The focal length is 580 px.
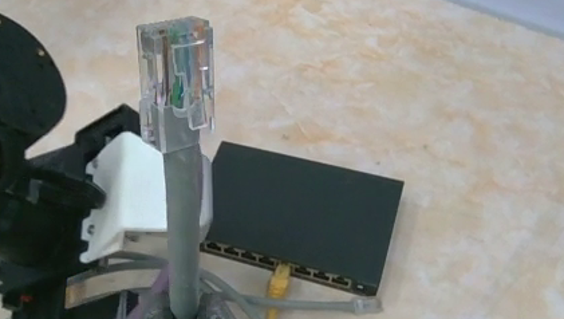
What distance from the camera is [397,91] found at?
1.945ft

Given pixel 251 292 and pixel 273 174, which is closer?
pixel 251 292

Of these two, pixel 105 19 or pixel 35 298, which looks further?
pixel 105 19

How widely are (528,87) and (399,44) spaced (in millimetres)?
130

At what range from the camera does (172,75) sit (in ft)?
0.327

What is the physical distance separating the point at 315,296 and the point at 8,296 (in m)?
0.229

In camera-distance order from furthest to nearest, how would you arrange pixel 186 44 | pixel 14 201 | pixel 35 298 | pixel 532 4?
1. pixel 532 4
2. pixel 35 298
3. pixel 14 201
4. pixel 186 44

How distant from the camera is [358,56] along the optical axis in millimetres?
625

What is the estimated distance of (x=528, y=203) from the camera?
1.668 feet

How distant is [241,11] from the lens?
67.4 centimetres

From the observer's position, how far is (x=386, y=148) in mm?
545

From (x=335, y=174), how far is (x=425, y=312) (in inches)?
5.13

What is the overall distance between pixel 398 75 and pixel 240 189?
0.222m

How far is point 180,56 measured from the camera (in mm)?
99

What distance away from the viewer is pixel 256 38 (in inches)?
25.37

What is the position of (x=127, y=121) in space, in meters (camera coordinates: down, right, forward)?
(-0.022, -0.091, 0.336)

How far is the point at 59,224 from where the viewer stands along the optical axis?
29.4 centimetres

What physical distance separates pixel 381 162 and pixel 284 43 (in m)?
0.184

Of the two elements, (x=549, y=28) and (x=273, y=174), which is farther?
(x=549, y=28)

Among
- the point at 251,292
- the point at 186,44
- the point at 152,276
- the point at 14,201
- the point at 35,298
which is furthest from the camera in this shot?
the point at 251,292

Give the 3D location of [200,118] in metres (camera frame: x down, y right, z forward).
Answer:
(-0.007, -0.015, 0.105)

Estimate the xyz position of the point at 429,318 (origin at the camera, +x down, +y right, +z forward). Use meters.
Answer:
(0.119, 0.109, 0.438)
